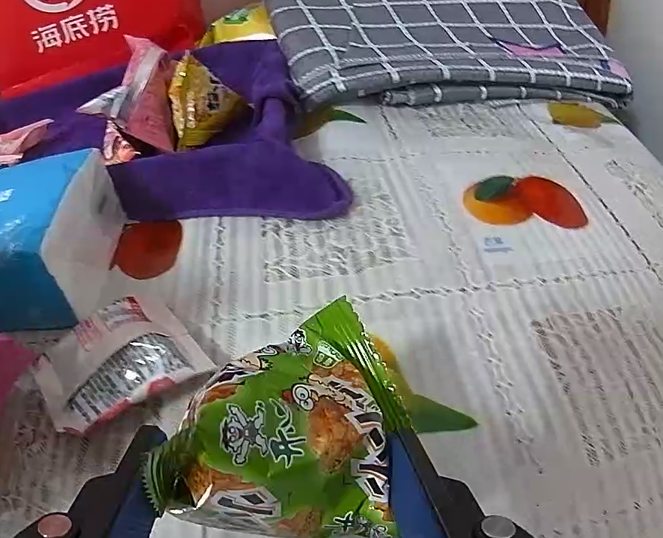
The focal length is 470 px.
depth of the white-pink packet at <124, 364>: 0.17 meters
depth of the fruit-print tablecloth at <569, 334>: 0.20 meters
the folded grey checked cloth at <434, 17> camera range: 0.40 meters
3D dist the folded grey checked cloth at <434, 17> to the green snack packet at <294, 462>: 0.43 meters
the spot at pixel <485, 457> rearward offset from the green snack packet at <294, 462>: 0.06 meters
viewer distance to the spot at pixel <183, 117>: 0.29 meters
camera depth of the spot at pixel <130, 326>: 0.19 meters
